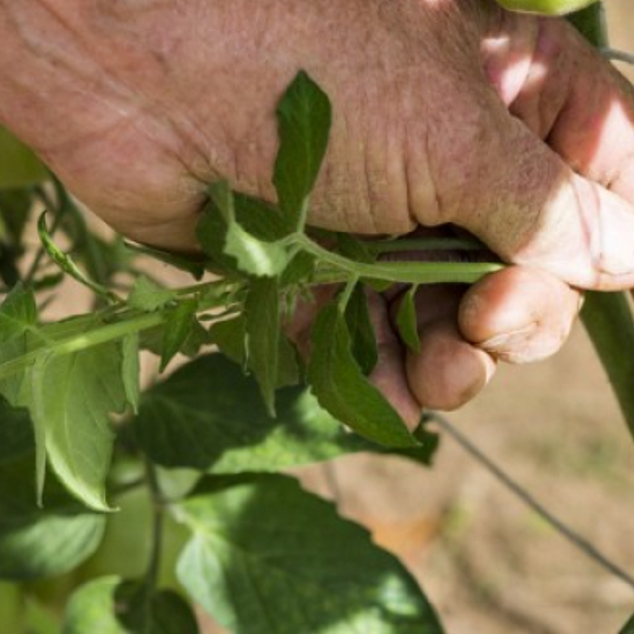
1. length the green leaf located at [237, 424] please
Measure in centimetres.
8.5 centimetres
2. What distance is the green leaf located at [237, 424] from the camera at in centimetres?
76.8 centimetres
